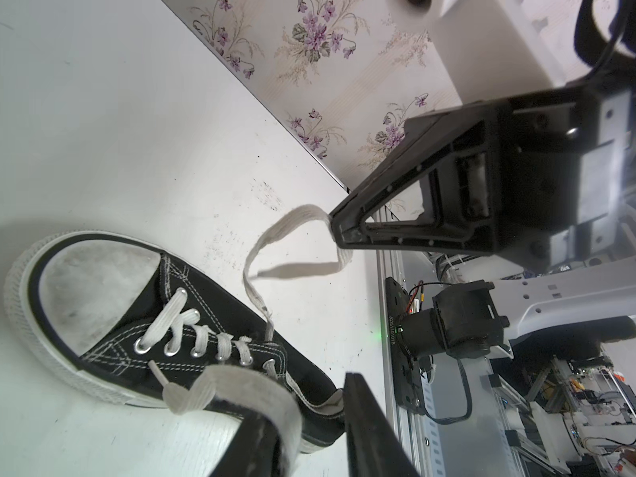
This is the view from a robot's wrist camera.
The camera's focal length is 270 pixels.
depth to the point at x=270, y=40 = 45.5 cm
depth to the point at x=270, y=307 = 27.6 cm
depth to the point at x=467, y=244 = 14.2 cm
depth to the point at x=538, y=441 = 81.9 cm
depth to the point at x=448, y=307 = 39.4 cm
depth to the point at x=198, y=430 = 18.7 cm
